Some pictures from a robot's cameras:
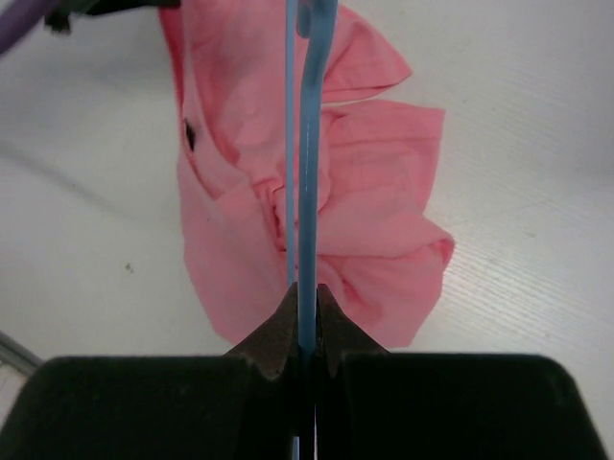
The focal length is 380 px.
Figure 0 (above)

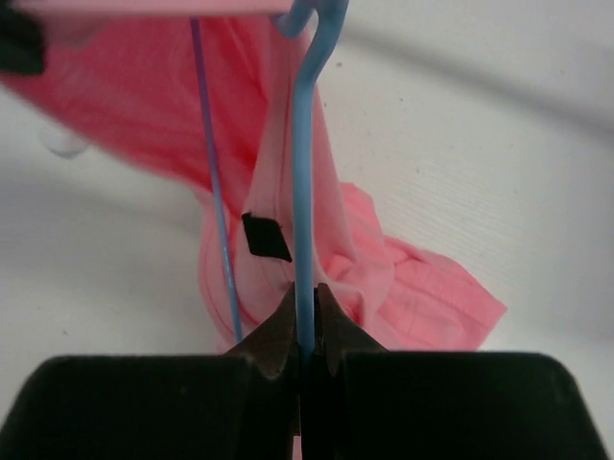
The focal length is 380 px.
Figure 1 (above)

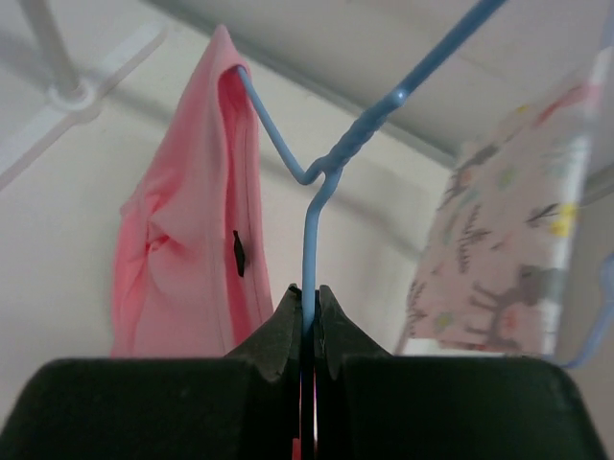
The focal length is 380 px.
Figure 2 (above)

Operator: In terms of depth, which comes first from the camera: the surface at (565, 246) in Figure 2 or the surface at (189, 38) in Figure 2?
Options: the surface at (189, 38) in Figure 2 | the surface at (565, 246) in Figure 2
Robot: the surface at (565, 246) in Figure 2
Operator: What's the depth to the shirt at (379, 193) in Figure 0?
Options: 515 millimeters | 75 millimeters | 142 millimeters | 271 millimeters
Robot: 271 millimeters
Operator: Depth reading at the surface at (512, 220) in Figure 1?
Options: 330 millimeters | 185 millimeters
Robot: 330 millimeters
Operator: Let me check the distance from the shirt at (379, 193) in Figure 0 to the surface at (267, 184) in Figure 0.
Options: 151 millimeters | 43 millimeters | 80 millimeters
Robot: 80 millimeters
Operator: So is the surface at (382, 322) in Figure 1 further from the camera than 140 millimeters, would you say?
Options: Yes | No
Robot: Yes
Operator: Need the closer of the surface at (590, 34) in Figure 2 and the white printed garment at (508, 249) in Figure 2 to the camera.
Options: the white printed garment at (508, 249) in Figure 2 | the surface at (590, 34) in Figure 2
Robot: the white printed garment at (508, 249) in Figure 2
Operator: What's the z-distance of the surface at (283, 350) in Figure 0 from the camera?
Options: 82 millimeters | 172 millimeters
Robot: 82 millimeters
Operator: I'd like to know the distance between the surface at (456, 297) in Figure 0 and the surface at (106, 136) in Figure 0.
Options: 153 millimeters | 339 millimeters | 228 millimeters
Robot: 339 millimeters
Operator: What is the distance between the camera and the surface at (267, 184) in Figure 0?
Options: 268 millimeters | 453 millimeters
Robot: 268 millimeters
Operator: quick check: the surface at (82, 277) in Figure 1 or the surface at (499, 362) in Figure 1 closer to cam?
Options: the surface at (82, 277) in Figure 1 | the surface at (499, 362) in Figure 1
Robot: the surface at (499, 362) in Figure 1
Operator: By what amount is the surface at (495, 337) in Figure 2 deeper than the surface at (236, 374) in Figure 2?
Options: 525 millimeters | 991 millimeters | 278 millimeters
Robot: 278 millimeters
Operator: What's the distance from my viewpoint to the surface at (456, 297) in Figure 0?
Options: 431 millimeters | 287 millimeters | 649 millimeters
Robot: 287 millimeters
